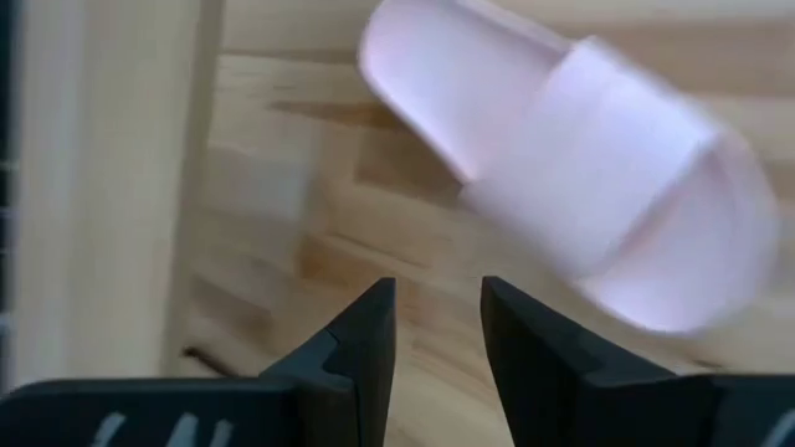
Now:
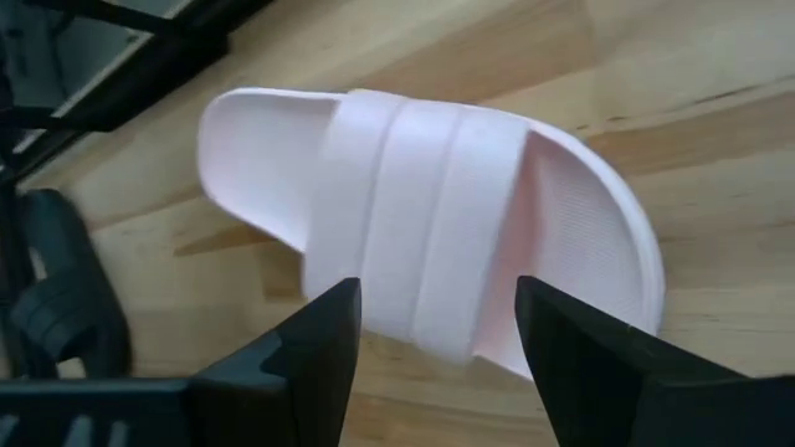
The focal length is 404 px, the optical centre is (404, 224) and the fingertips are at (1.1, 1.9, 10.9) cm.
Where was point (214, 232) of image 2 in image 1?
[324, 101]
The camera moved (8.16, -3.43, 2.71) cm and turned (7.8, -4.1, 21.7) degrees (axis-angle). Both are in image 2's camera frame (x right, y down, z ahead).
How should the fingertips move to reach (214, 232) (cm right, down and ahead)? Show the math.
Match in image 1: (324, 101)
Lens distortion: small
With the camera's turn undone = (324, 101) rotated by (-7.8, 4.1, -21.7) degrees = (327, 190)
Disparity in x = 327 - 214 = 113 px
Pixels from centre = 327 - 404 = -77 px
Depth = (focal length * move right - pixels from centre * move ahead) / disparity = (404 * 8.16 - (-77) * 2.71) / 113 = (3296.64 - (-208.67)) / 113 = 3505.31 / 113 = 31.0 cm
Right of the camera: about -14.8 cm
Down from the camera: about 0.6 cm
From the fingertips = (right, down, depth) - fingertips = (-14.8, 0.6, 31.0) - (1.1, 1.9, 10.9) = (-15.9, -1.3, 20.1) cm
Would closing now pinch that exact spot? no
